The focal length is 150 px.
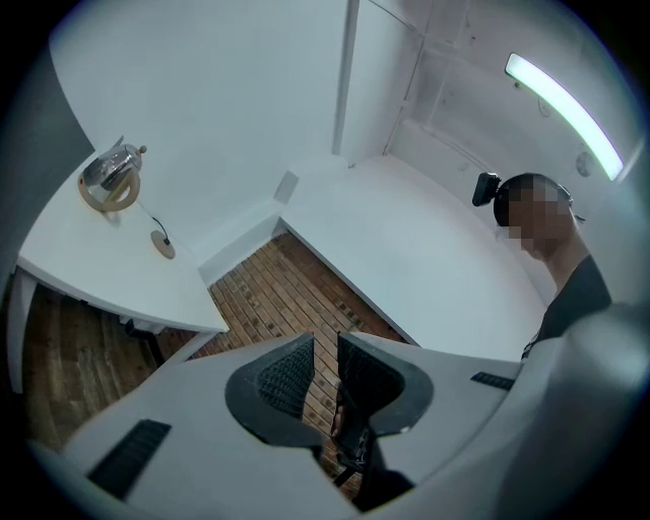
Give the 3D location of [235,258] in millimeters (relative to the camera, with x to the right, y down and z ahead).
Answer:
(-619, 9, 977)

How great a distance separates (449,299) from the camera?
854 mm

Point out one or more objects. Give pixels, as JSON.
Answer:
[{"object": "kettle", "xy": [109, 174]}]

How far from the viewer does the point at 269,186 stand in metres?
0.996

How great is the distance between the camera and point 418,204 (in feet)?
4.161

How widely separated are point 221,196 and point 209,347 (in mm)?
923

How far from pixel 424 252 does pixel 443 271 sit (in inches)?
7.98

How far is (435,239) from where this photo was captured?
3.556 ft

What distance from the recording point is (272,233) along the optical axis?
1118 mm

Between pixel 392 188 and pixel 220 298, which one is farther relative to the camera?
pixel 392 188

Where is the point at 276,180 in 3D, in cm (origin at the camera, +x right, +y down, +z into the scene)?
(-34.0, -55.1, 100.4)

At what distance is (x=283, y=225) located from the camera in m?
1.146

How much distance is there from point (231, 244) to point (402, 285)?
1.103 meters

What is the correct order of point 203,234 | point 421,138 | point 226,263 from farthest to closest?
point 421,138, point 226,263, point 203,234

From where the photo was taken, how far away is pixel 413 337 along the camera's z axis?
735 millimetres

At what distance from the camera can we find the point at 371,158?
62.49 inches

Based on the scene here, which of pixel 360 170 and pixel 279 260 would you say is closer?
pixel 279 260

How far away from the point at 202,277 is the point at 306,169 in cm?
102.9
